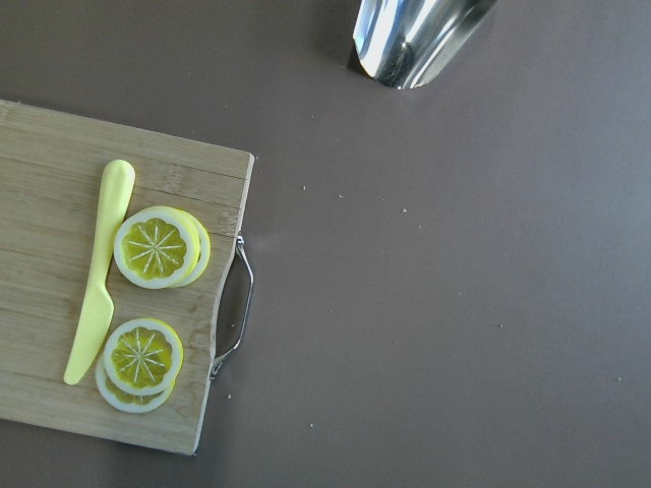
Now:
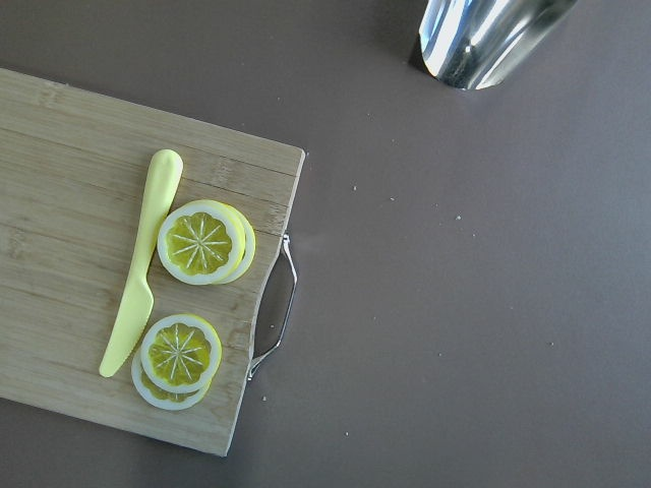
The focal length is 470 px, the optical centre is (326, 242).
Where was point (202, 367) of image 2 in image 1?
[165, 369]
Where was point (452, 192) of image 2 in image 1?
[396, 187]
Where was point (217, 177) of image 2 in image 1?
[169, 184]
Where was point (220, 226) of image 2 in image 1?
[174, 230]
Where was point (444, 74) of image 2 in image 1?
[381, 75]
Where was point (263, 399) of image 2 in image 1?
[229, 396]
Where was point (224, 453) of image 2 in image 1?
[191, 452]
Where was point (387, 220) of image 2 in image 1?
[336, 216]
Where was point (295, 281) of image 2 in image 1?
[252, 280]
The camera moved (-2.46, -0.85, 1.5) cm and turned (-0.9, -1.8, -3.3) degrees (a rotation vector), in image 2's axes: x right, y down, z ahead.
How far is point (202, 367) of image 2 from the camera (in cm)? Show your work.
In image 1: (165, 369)
Lens distortion: small
With the camera's turn undone = (165, 369) rotated by (0.9, 1.8, 3.3) degrees = (175, 351)
Parallax in x = 175 - 202 = -27 px
Pixels from centre = 175 - 326 = -151 px
Depth = (focal length * move right - pixels from centre * move ahead) / parallax = (470 * (-2.46) - (-151) * 1.5) / (-27) = (-1156.2 - (-226.5)) / (-27) = -929.7 / (-27) = 34.4 cm
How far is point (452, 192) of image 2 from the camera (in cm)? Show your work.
In image 1: (396, 187)
Lens distortion: small
With the camera's turn undone = (396, 187) rotated by (0.9, 1.8, 3.3) degrees = (415, 184)
Parallax in x = 415 - 452 = -37 px
Pixels from centre = 415 - 326 = 89 px
Depth = (focal length * move right - pixels from centre * move ahead) / parallax = (470 * (-2.46) - 89 * 1.5) / (-37) = (-1156.2 - 133.5) / (-37) = -1289.7 / (-37) = 34.9 cm
